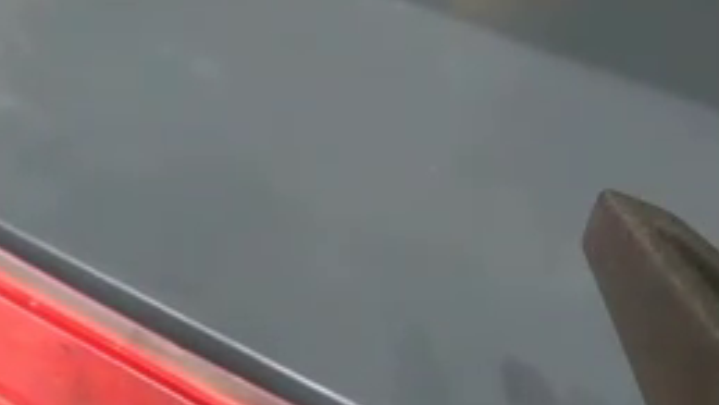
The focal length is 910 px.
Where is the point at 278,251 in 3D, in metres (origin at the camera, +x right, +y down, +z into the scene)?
(-0.020, 0.012, 0.228)

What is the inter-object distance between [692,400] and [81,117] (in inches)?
7.25

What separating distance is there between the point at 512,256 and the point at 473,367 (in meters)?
0.04

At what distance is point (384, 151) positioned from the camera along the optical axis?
255mm

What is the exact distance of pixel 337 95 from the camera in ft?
0.87

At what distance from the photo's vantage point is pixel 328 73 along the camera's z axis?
0.892ft

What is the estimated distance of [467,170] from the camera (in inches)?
10.05

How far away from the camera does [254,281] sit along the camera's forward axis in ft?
0.72

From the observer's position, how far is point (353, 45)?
11.09 inches

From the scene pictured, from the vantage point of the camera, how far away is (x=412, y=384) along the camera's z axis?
210 mm

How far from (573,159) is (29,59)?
157mm

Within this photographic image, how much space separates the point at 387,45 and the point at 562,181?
0.220 ft

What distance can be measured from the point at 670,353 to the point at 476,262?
12.2 cm

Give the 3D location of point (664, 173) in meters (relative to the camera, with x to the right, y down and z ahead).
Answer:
(0.080, -0.007, 0.265)

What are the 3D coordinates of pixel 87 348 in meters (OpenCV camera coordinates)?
(-0.066, 0.036, 0.213)

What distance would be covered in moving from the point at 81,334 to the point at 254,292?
0.04 meters

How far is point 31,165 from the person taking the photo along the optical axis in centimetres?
23.3

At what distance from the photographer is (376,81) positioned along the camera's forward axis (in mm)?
272
